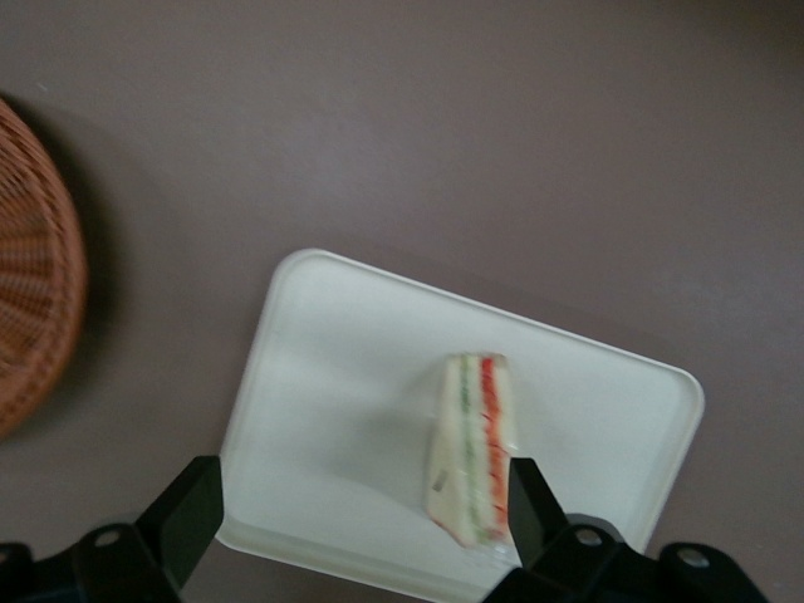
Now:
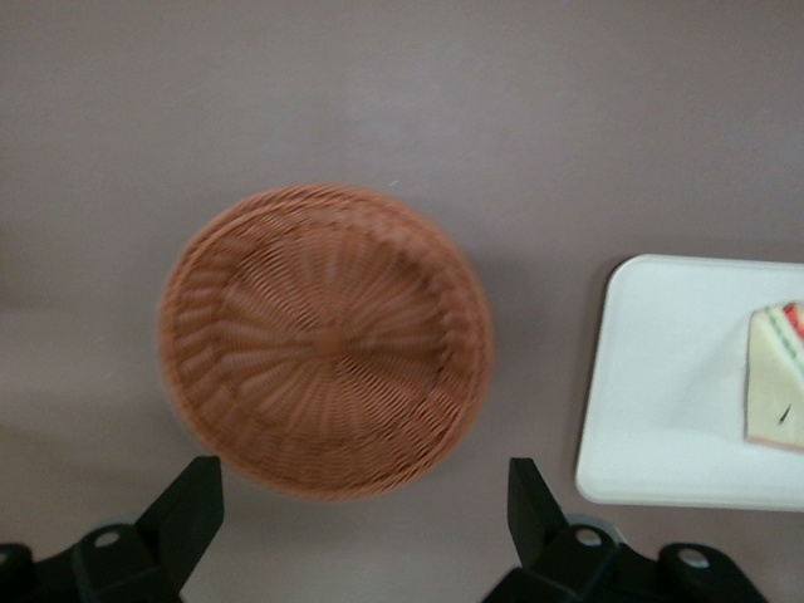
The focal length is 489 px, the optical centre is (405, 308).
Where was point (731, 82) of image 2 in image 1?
[447, 84]
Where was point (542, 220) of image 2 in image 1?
[212, 182]
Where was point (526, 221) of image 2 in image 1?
[194, 179]
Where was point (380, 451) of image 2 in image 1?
out of view
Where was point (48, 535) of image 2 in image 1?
out of view
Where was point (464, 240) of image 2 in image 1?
[114, 181]
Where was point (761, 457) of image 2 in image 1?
[441, 537]
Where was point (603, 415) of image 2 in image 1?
[255, 439]
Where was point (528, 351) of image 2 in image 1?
[174, 337]
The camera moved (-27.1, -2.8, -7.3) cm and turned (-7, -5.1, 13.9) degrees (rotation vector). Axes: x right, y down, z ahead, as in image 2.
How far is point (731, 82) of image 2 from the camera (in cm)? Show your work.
In image 1: (447, 84)
Lens distortion: small
With the camera's turn undone = (447, 84) rotated by (7, 5.1, -13.9) degrees = (428, -4)
Shift in x = 428 − 731 = -303 px
Pixels from centre = 428 − 405 = 23 px
Depth = (focal length × move right − pixels from centre × move ahead) ÷ shift = (489 × (-27.1) − 23 × (-7.3)) ÷ (-303) = (-13251.9 − (-167.9)) ÷ (-303) = -13084 ÷ (-303) = 43.2 cm
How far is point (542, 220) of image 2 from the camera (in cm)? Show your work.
In image 1: (212, 182)
Lens distortion: small
With the camera's turn undone = (212, 182) rotated by (7, 5.1, -13.9) degrees = (223, 168)
Shift in x = 223 − 542 = -319 px
Pixels from centre = 223 − 405 = -182 px
Depth = (focal length × move right − pixels from centre × move ahead) ÷ shift = (489 × (-27.1) − (-182) × (-7.3)) ÷ (-319) = (-13251.9 − 1328.6) ÷ (-319) = -14580.5 ÷ (-319) = 45.7 cm
